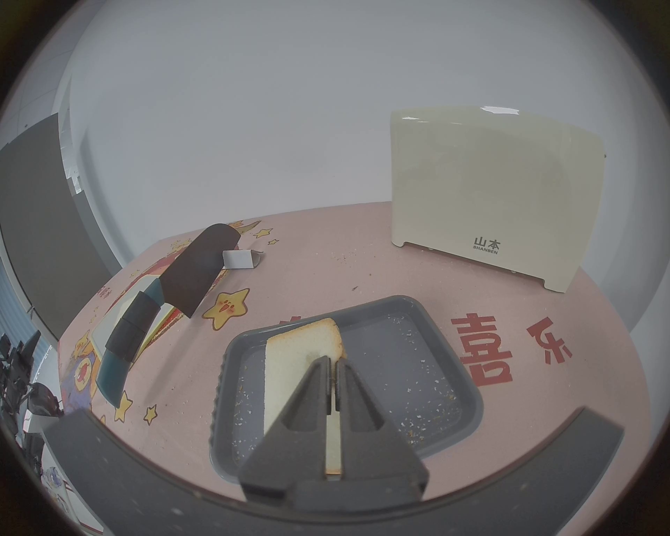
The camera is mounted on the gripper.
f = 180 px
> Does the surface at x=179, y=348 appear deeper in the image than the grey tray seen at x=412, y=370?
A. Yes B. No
A.
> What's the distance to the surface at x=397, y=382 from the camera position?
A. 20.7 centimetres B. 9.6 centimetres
B.
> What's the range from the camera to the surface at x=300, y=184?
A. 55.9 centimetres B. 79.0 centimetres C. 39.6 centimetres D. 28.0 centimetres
C.
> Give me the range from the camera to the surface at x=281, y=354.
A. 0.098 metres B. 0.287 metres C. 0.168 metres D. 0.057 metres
A.
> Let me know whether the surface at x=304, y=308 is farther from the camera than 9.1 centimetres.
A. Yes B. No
A.
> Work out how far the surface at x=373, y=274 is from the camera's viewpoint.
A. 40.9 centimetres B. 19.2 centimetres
B.
